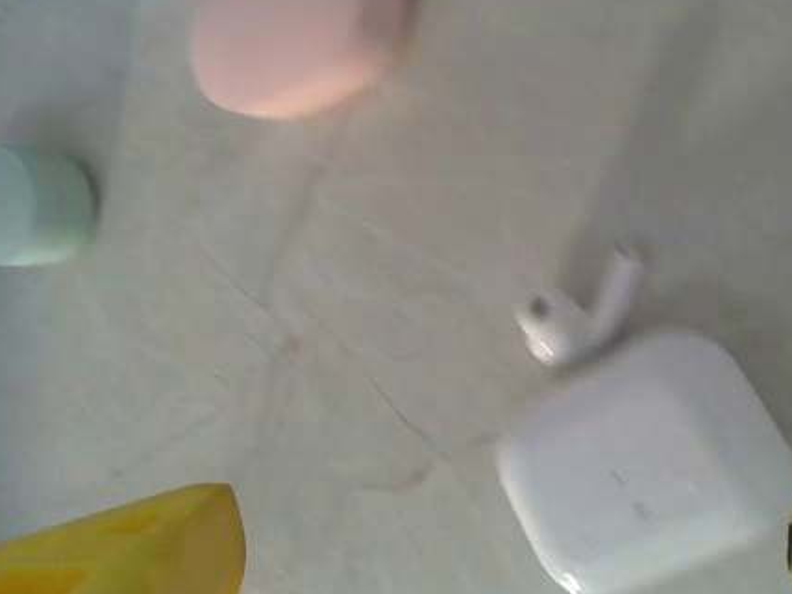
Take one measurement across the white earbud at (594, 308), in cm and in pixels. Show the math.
Real size ≈ 3.2 cm
Opposite edges: (528, 343), (641, 284)
Size in the image = √((641 - 528)² + (343 - 284)²) = 127 px
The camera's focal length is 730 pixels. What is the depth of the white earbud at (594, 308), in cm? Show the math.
Depth = focal length · real size / size in the image = 730 · 3.2 / 127 = 18.4 cm
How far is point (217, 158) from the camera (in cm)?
22.5
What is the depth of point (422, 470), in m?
0.19
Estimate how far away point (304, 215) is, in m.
0.21
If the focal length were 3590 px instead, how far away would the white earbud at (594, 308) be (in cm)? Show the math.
Depth = focal length · real size / size in the image = 3590 · 3.2 / 127 = 90.5 cm
